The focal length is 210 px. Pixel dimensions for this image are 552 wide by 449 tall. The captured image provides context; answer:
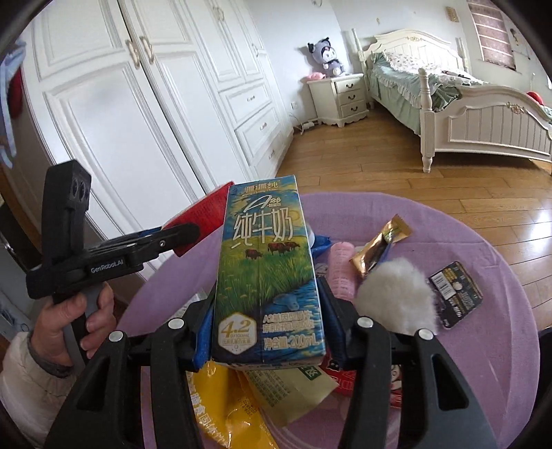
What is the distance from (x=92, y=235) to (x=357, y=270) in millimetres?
650

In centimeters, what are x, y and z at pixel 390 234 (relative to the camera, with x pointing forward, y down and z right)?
(21.9, 0.4, 13.8)

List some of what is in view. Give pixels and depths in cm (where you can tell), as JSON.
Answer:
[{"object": "white fluffy ball", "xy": [397, 301], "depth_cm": 10.1}, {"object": "yellow plastic bag", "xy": [228, 411], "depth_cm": 12.9}, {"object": "dark blister card", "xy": [455, 294]}, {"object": "gold foil wrapper", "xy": [381, 247], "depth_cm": 20.8}, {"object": "round purple table", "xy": [483, 363]}, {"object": "tall blue-and-green milk carton", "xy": [267, 273], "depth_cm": 9.7}]

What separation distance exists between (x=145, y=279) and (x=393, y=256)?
675 millimetres

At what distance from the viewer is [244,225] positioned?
12.0cm

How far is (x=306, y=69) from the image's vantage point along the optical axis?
201.1 cm

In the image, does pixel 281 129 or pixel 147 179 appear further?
pixel 281 129

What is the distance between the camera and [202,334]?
0.074m

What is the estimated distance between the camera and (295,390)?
0.110 m

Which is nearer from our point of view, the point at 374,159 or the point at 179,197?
the point at 179,197

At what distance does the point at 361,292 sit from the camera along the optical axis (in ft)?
0.430

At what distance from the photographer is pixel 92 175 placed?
415 mm

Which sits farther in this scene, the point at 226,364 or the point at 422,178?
the point at 422,178

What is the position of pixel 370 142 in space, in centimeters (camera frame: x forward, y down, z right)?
(166.7, -81.2, 91.4)

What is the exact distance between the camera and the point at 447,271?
0.160m

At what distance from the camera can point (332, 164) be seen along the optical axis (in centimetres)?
154.4

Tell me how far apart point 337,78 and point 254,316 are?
8.320 feet

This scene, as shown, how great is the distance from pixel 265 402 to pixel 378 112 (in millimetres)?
3072
